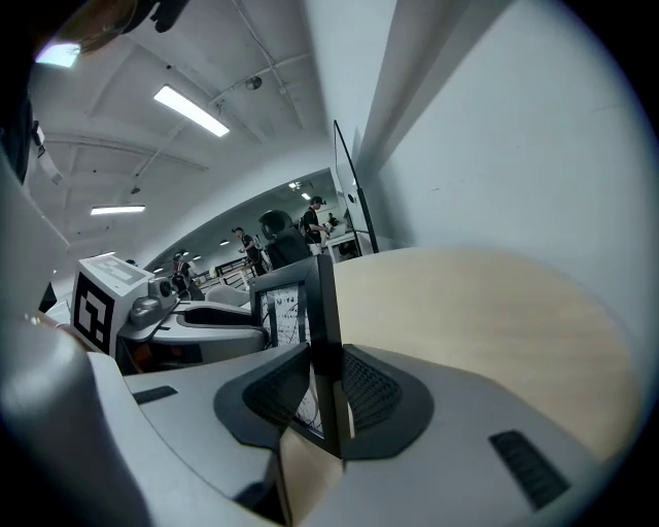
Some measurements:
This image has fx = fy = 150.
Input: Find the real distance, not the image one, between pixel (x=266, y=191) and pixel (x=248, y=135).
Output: 1.17 meters
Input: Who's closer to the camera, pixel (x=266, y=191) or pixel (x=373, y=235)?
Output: pixel (x=373, y=235)
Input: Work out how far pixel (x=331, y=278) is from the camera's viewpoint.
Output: 0.11 meters
